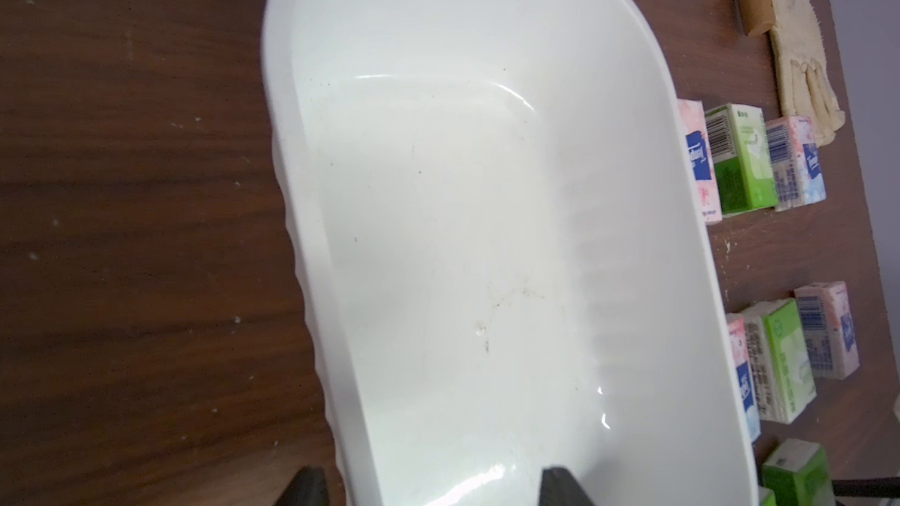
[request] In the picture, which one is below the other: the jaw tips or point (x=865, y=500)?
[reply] Point (x=865, y=500)
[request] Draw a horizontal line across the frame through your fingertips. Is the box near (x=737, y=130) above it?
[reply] Yes
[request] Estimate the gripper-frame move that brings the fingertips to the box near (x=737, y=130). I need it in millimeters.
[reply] Right by 214 millimeters, up by 27 millimeters, forward by 236 millimeters
